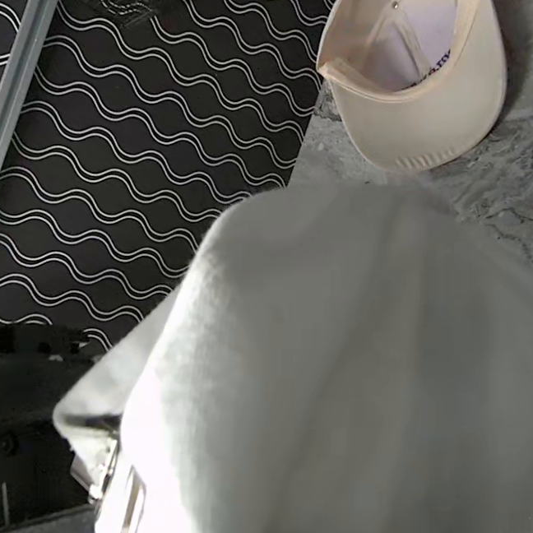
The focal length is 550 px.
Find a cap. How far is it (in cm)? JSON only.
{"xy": [410, 60], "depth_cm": 67.3}
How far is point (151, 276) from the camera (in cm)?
82.6
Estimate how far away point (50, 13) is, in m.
0.696
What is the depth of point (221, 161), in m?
0.852
